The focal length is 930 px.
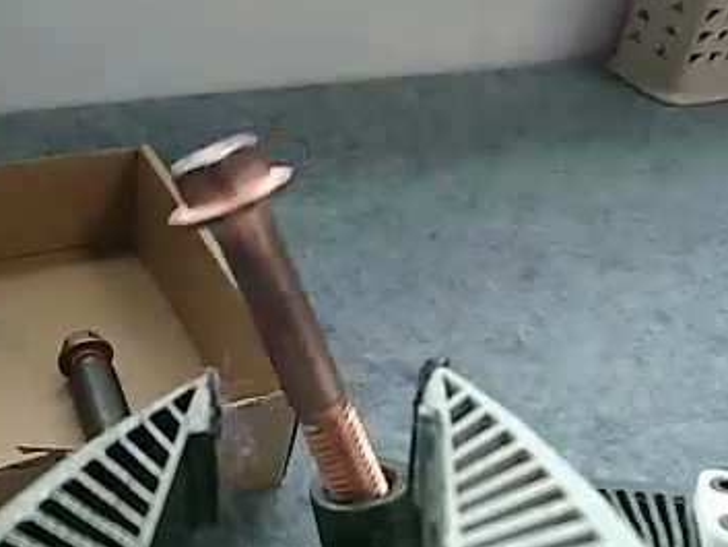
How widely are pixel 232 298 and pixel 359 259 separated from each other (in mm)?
120

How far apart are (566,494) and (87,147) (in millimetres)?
415

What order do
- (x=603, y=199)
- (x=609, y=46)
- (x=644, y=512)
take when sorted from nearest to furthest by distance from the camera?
(x=644, y=512) < (x=603, y=199) < (x=609, y=46)

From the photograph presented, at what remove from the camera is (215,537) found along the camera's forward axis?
0.999ft

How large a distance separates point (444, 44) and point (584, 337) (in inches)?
10.40

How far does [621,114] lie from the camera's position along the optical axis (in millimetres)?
637

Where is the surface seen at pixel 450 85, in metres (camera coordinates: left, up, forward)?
(-0.057, 0.124, 0.622)

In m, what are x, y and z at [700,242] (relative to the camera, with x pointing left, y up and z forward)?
(-0.178, 0.017, 0.519)

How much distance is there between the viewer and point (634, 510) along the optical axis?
174 millimetres

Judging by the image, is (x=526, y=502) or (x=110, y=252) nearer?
(x=526, y=502)

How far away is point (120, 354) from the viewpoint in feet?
1.180

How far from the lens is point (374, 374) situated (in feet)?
1.253

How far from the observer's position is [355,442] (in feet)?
0.515

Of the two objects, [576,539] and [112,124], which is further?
[112,124]

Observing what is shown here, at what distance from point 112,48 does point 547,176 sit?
0.840 feet

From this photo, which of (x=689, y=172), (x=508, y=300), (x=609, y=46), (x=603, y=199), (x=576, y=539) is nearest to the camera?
(x=576, y=539)

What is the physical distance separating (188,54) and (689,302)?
0.978 feet

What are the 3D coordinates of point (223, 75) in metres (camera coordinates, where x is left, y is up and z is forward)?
(0.083, 0.118, 0.546)

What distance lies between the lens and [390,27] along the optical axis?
0.588 m

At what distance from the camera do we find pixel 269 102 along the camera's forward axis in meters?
0.554

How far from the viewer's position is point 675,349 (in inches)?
17.22

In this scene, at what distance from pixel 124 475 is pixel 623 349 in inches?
13.91

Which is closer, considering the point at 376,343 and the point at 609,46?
the point at 376,343
